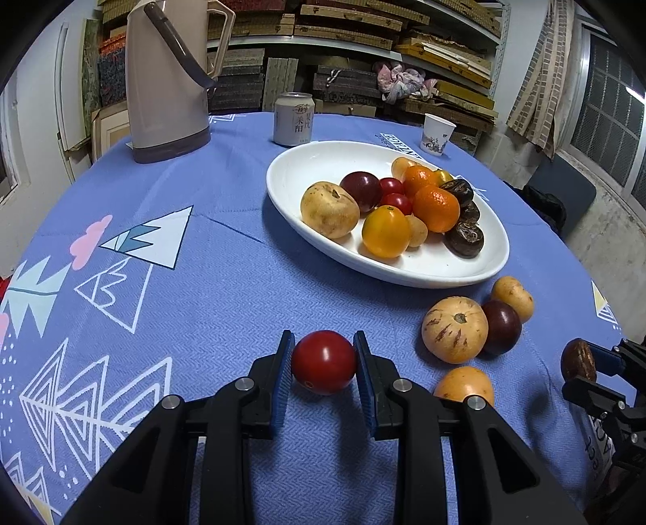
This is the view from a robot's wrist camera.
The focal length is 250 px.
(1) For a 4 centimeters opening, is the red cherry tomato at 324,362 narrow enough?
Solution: yes
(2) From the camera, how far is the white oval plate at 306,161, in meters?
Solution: 0.271 meters
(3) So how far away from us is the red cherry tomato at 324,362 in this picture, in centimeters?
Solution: 10.0 centimeters
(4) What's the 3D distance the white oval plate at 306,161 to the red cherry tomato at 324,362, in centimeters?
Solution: 24.2 centimeters
